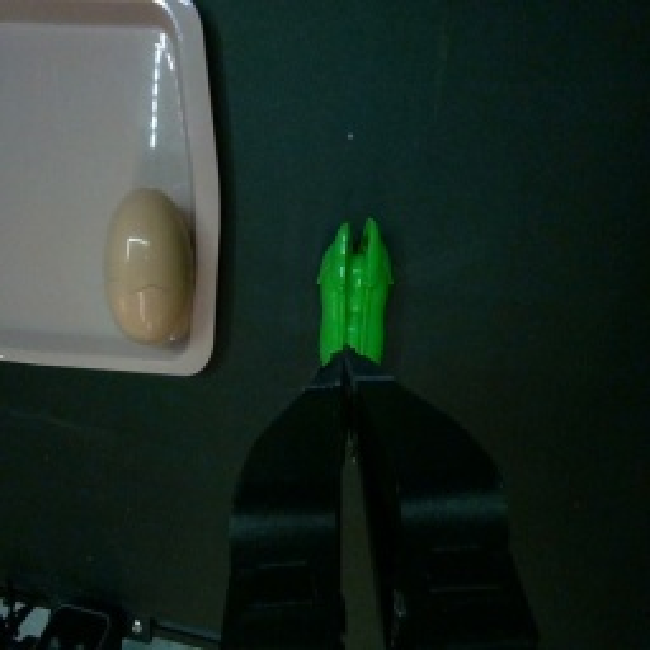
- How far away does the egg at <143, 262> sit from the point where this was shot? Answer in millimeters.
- Around 193 mm
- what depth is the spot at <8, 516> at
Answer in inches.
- Around 12.1 in
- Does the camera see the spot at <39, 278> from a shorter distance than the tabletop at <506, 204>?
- No
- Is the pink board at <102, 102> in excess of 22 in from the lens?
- No
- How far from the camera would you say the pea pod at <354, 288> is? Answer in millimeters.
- Around 211 mm
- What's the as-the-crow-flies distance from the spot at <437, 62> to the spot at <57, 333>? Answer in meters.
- Around 0.268 m
